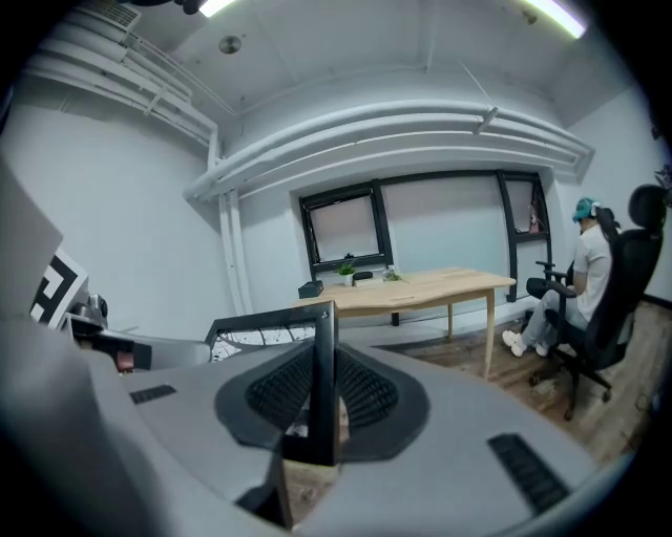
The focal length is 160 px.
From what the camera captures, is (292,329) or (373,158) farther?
(373,158)

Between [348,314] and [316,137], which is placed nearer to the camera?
[348,314]

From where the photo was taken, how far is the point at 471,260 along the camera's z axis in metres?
1.54

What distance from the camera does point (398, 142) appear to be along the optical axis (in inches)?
47.95

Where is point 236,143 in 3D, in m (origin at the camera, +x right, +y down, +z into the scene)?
(-1.198, -1.615, 1.551)

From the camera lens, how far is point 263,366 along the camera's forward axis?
66 mm

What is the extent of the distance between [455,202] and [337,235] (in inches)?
59.13

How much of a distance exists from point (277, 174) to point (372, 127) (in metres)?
1.05

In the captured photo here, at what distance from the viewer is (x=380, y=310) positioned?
0.78 metres

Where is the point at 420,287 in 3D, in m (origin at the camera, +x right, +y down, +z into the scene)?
(0.551, 0.120, 0.885)

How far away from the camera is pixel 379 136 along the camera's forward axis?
1123 millimetres

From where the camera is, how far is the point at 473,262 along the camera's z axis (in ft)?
5.04

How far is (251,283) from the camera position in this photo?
1.81 meters

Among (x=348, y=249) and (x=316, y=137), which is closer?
(x=316, y=137)

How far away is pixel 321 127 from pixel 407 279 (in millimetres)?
1337

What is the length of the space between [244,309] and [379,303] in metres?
1.52

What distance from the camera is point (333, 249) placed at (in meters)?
2.00

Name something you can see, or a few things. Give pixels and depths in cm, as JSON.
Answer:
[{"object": "table", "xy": [420, 286], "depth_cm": 89.7}]
